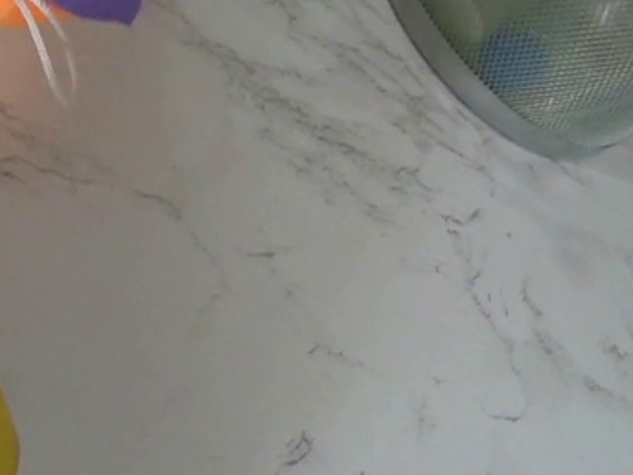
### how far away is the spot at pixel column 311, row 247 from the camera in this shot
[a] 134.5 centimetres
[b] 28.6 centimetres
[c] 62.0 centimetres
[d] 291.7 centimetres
[b]

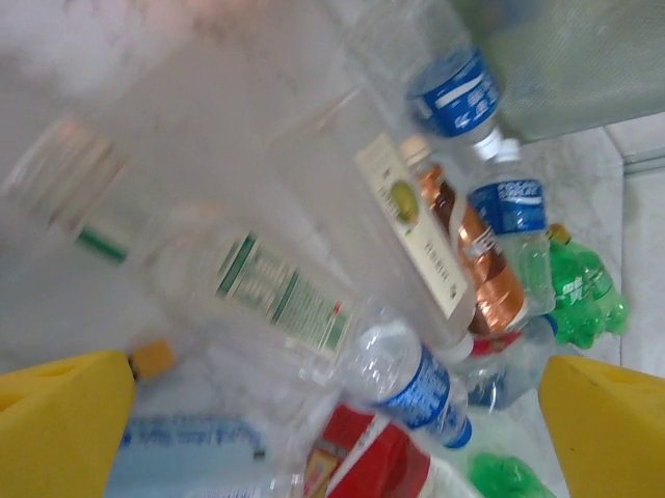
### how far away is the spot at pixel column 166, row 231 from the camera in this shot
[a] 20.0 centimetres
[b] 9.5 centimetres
[a]

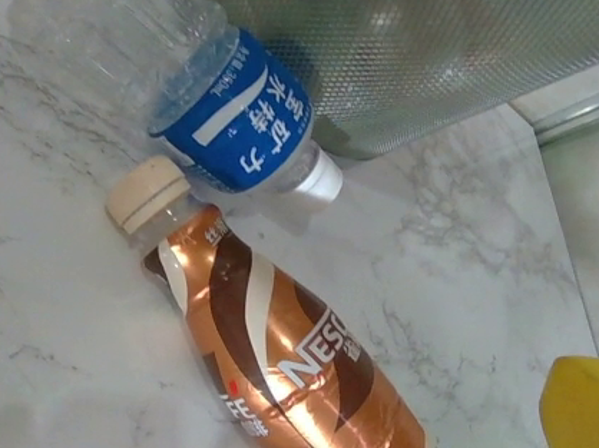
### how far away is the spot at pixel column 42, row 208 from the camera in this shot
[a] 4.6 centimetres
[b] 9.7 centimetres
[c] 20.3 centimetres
[c]

